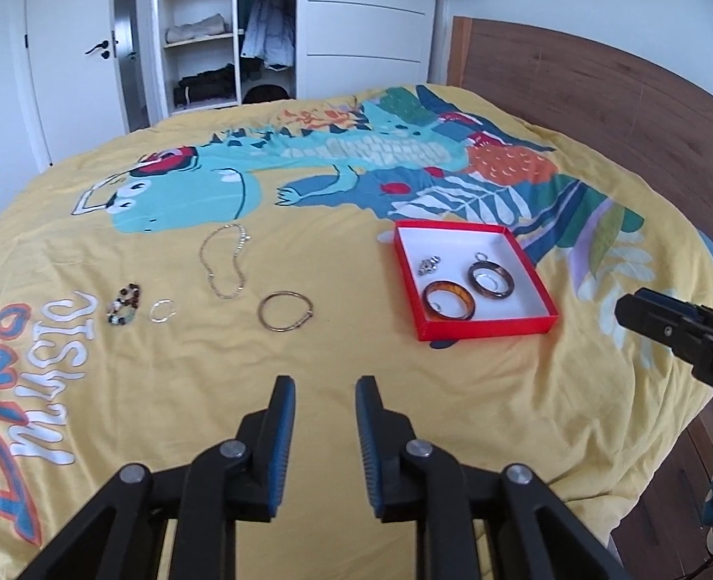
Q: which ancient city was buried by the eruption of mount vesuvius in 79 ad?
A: pompeii was buried by that eruption, along with nearby towns like herculaneum.
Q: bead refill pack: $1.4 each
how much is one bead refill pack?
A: $1.4
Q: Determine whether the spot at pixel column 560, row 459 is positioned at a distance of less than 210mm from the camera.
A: No
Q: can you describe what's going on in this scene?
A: a robot's dark grippers are reaching over a bed with a yellow cover printed with a blue cartoon creature and leaves. several pieces of jewelry lie on the cover, and a few more sit in a shallow red box with a white inside. behind the bed there's a white door and an open closet with clothes.
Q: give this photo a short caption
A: bracelets and other jewelry laid out on a yellow cartoon-print bedspread, with some pieces in a red-rimmed box.
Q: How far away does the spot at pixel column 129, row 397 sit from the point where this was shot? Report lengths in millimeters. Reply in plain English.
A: The depth is 291mm.
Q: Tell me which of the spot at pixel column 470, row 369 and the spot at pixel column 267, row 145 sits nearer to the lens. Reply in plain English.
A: The spot at pixel column 470, row 369.
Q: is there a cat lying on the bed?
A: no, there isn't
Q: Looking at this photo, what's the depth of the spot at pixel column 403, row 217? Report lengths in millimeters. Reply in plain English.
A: I'd estimate 573mm.
